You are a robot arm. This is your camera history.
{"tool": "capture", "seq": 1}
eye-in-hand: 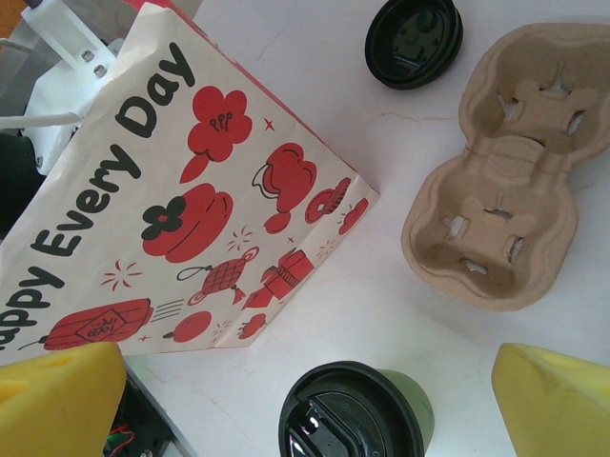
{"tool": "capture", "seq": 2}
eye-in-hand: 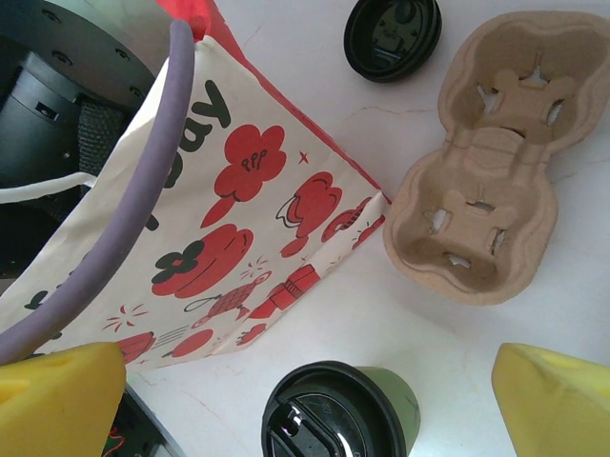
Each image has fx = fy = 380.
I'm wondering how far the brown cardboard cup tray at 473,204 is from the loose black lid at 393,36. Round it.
18cm

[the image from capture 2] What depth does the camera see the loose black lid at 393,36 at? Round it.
36cm

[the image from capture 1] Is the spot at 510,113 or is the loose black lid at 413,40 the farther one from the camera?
The loose black lid at 413,40

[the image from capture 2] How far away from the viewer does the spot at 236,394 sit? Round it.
38cm

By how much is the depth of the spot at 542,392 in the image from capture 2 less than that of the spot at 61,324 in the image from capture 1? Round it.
14cm

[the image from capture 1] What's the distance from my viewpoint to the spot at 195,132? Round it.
19cm

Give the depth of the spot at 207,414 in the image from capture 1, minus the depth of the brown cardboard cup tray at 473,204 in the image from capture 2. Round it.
10cm

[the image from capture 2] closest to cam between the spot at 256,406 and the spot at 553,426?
The spot at 553,426

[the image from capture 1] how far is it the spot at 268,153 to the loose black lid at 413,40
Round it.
23cm

